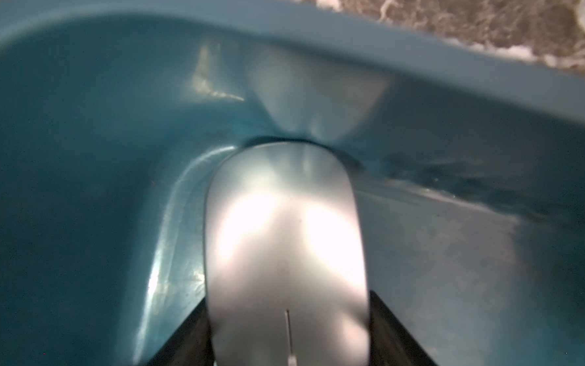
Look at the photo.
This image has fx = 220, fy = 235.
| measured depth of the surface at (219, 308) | 2.8 inches |
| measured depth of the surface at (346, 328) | 2.8 inches |
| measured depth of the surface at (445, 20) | 3.7 inches |
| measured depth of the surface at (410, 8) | 3.6 inches |
